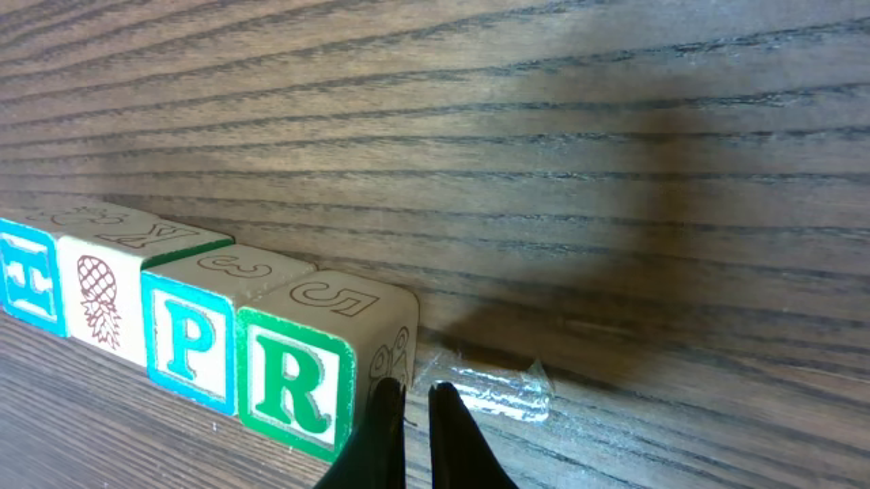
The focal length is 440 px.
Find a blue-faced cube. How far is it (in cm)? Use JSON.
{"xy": [31, 228], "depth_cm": 11.5}
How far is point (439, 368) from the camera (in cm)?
11.2
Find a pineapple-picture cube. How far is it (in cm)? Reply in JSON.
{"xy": [103, 258], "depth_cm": 10.7}
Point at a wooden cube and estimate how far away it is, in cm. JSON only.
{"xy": [328, 330], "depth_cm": 8.6}
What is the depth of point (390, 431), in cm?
7.1
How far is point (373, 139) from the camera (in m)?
0.106
